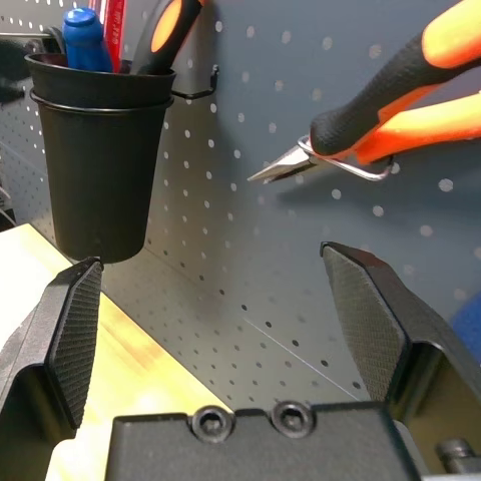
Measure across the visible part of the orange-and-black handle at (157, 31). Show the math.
Real span: about 2.1 cm
Endpoints: (145, 25), (181, 43)
Span in pixels = sqrt((181 - 145)^2 + (43 - 25)^2) = 40 px
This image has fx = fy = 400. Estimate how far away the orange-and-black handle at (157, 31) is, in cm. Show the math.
Distance = focal length * real span / span in pixels = 400 * 2.1 / 40 = 21.0 cm
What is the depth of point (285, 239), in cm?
24.4
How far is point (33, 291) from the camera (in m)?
0.485
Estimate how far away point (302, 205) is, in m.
0.225
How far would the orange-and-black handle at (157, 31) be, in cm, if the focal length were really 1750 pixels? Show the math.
Distance = focal length * real span / span in pixels = 1750 * 2.1 / 40 = 91.9 cm
